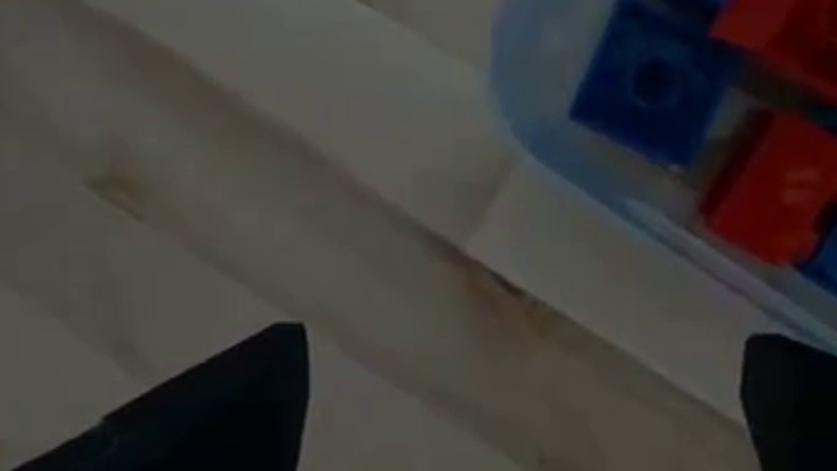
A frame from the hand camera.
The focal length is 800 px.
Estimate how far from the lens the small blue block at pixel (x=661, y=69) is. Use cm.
19.1 centimeters.
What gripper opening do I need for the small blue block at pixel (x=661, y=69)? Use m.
0.031 meters.
